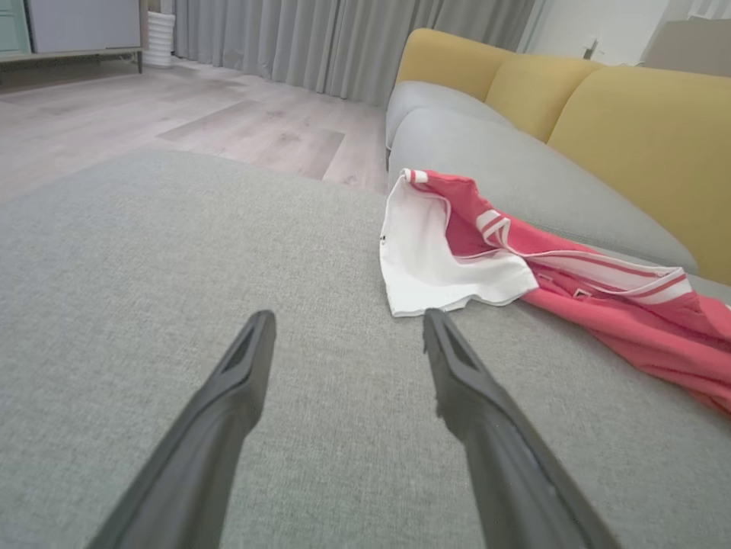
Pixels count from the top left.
The distance from the camera to the surface at (132, 86) is 7.0 ft.
Relative to the camera, the surface at (6, 69) sits at a depth of 6.1 ft.
Between the surface at (128, 58) and the surface at (303, 77), the greater distance from the camera belongs to the surface at (303, 77).
The camera sees the surface at (601, 155) at a depth of 3.9 ft.
The surface at (221, 103) appears at a camera distance of 7.5 ft.
